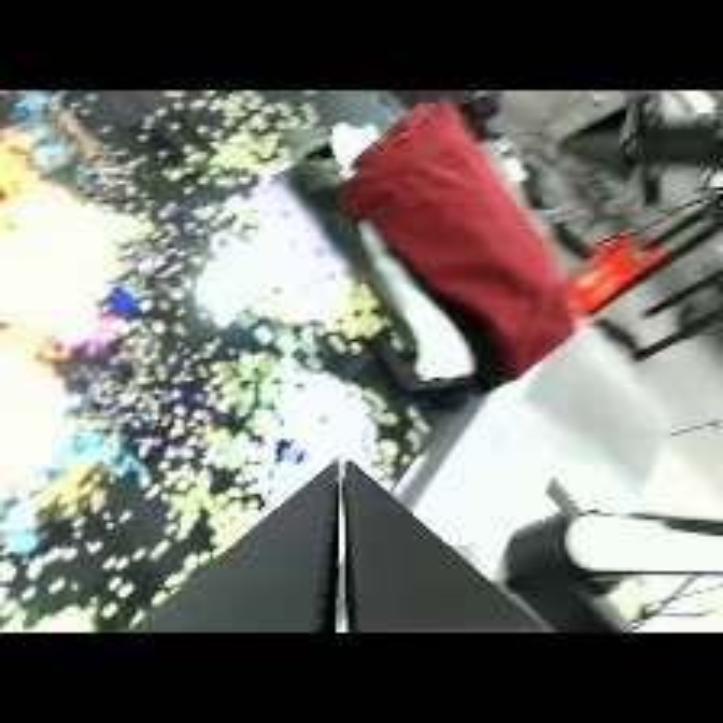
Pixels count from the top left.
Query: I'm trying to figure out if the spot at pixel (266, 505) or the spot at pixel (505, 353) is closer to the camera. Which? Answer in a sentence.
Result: When the spot at pixel (266, 505) and the spot at pixel (505, 353) are compared by distance to the camera, the closer is the spot at pixel (266, 505).
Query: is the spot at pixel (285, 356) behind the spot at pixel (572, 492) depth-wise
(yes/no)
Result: no
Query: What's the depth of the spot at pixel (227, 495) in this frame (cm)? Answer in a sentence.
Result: From the viewpoint of this photo, the spot at pixel (227, 495) is 70.1cm away.
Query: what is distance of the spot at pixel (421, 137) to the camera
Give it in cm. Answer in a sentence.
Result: In this image, the depth of the spot at pixel (421, 137) is roughly 93.1cm.
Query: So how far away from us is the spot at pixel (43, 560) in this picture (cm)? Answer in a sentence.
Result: The z-distance from the camera to the spot at pixel (43, 560) is 57.9cm.
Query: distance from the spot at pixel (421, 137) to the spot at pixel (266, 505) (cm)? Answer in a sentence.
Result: The vector from the spot at pixel (421, 137) to the spot at pixel (266, 505) has a length of 48.6cm.
